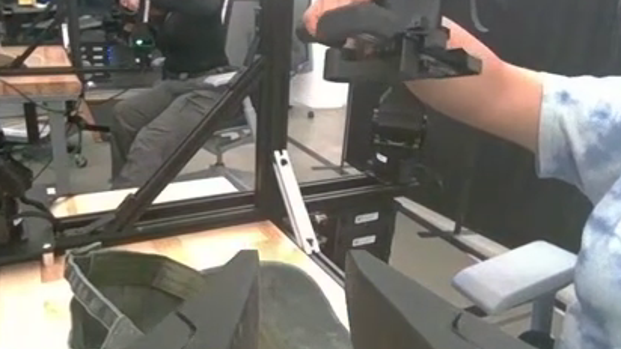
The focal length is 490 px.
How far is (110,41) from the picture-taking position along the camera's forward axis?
2.481 metres

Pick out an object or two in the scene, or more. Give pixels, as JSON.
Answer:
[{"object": "person", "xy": [620, 217]}]

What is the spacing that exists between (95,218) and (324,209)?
34.7cm

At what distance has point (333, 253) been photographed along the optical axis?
2.677 ft

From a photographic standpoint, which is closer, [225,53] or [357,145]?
[225,53]

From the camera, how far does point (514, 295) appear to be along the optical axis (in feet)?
2.696

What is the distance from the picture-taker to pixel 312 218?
0.781 metres

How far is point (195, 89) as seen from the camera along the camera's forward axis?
2.389 metres

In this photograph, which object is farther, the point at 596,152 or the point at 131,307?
the point at 596,152

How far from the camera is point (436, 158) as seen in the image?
9.160 ft

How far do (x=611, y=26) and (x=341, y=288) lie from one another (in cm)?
176.5

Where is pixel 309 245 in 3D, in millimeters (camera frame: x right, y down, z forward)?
(-3, 97, 660)

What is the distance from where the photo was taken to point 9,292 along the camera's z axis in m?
0.513

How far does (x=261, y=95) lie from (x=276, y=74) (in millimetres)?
35

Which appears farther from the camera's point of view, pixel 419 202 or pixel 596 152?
pixel 419 202

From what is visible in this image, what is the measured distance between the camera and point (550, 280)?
2.858 feet

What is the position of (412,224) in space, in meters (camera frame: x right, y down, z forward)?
(0.549, 0.280, 2.750)

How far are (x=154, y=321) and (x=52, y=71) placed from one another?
1676mm
